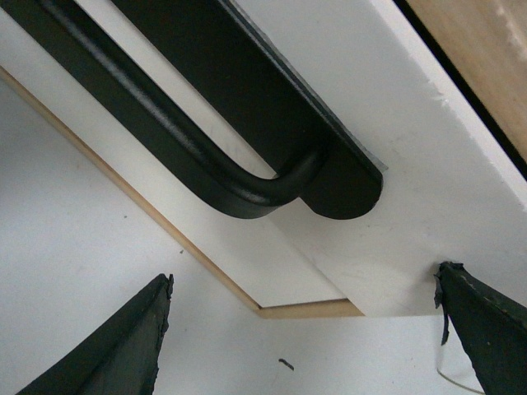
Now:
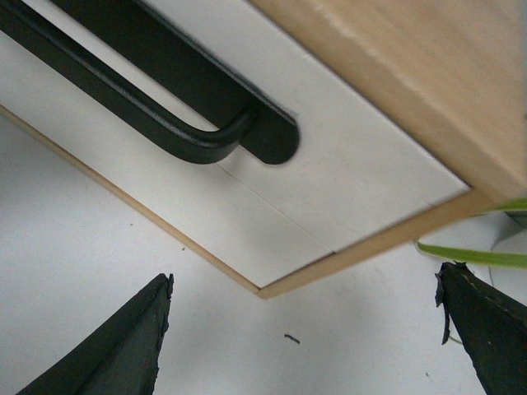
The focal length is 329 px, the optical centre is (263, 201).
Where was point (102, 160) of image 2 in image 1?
[103, 139]
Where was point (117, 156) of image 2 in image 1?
[123, 139]
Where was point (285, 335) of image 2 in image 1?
[279, 359]
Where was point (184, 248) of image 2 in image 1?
[183, 251]
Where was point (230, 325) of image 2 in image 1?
[222, 344]
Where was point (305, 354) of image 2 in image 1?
[297, 381]
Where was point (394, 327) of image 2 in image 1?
[387, 358]
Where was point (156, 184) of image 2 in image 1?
[165, 180]
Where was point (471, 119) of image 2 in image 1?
out of view
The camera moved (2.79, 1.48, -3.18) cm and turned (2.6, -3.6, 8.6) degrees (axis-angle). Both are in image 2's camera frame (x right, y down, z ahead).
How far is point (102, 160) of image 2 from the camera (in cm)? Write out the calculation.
Match in image 1: (103, 139)
Lens distortion: small
Corrected for the turn = (103, 139) rotated by (-2.6, 3.6, -8.6) degrees = (123, 178)
Parallax in x = 123 - 102 = 21 px
Pixels from centre = 123 - 263 = -140 px
Depth = (focal length * move right - pixels from centre * move ahead) / parallax = (329 * 2.79 - (-140) * (-3.18)) / 21 = (917.91 - 445.2) / 21 = 472.71 / 21 = 22.5 cm
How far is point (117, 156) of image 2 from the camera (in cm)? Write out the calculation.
Match in image 1: (123, 139)
Lens distortion: small
Corrected for the turn = (123, 139) rotated by (-2.6, 3.6, -8.6) degrees = (141, 175)
Parallax in x = 141 - 117 = 24 px
Pixels from centre = 141 - 263 = -122 px
Depth = (focal length * move right - pixels from centre * move ahead) / parallax = (329 * 2.79 - (-122) * (-3.18)) / 24 = (917.91 - 387.96) / 24 = 529.95 / 24 = 22.1 cm
